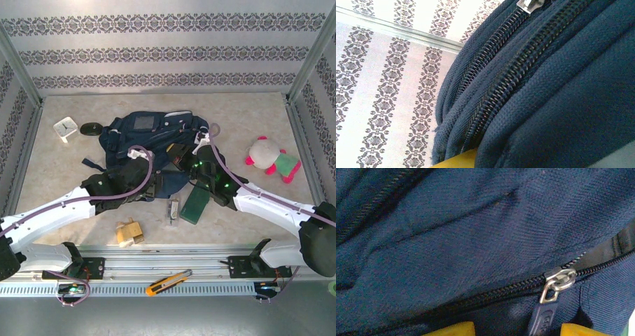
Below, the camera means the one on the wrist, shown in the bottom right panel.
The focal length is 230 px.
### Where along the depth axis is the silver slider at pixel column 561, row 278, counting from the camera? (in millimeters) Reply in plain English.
The silver slider at pixel column 561, row 278 sits 89 mm from the camera.

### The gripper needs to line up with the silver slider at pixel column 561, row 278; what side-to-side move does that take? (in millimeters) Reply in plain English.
The lateral offset of the silver slider at pixel column 561, row 278 from the gripper fingertips is 17 mm to the right.

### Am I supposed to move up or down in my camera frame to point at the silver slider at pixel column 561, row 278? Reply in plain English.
Pointing the TCP at the silver slider at pixel column 561, row 278 means moving it in the image up.

